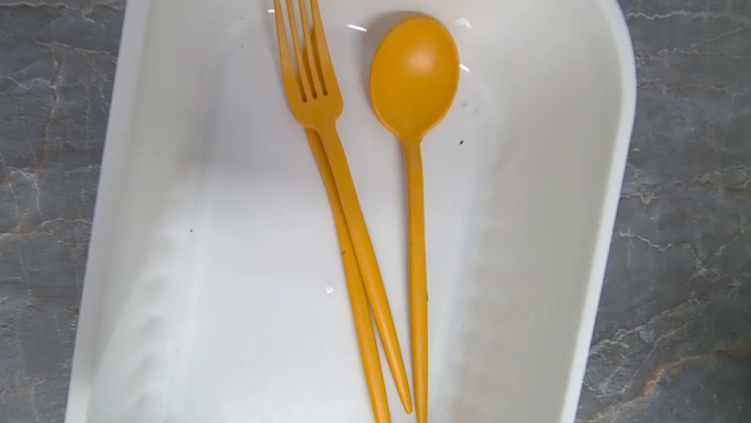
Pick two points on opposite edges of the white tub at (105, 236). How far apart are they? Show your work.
Physical span ~ 16.4 cm
Edge pixels: (89, 250), (592, 327)
Span in pixels = sqrt((592 - 89)**2 + (327 - 250)**2) = 509 px
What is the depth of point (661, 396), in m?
0.236
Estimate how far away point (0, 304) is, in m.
0.171
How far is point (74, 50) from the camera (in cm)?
16.9
